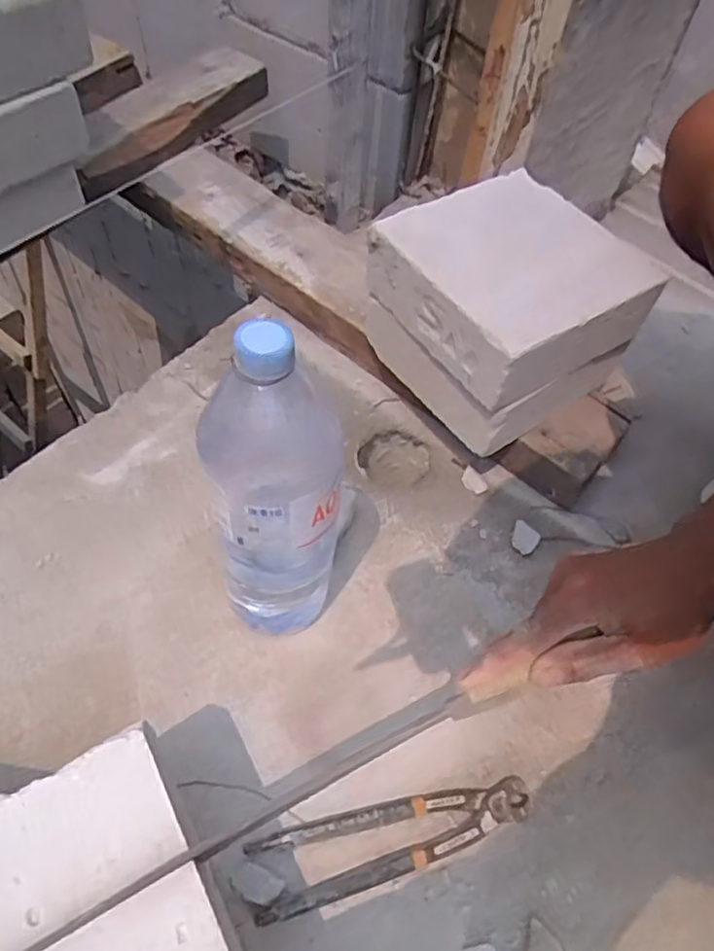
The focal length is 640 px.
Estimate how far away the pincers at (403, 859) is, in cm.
49.0
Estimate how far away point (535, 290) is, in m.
0.559
